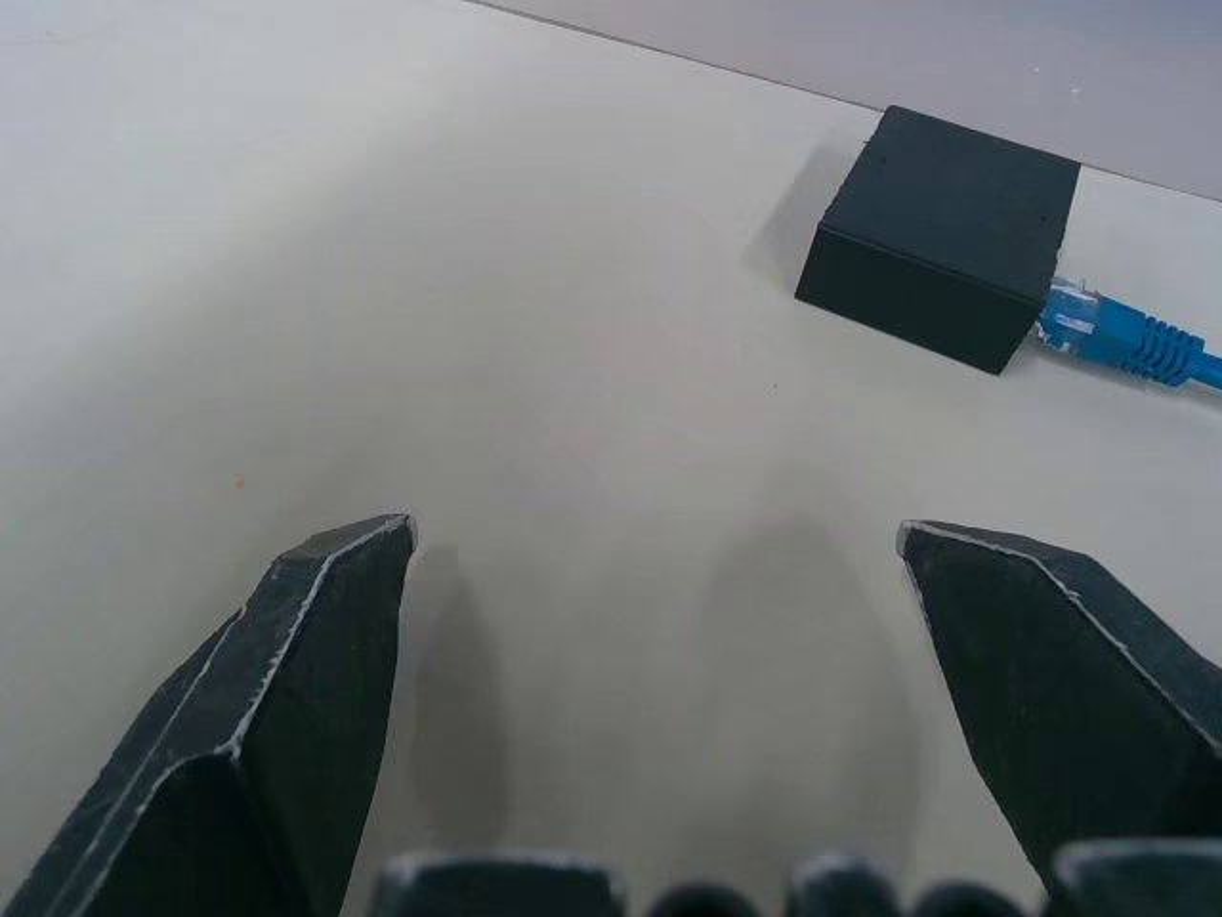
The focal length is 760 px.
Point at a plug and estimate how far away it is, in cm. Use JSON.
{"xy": [1116, 335], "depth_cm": 14.3}
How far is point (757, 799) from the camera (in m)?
0.092
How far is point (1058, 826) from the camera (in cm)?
6.9
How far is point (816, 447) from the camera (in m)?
0.130
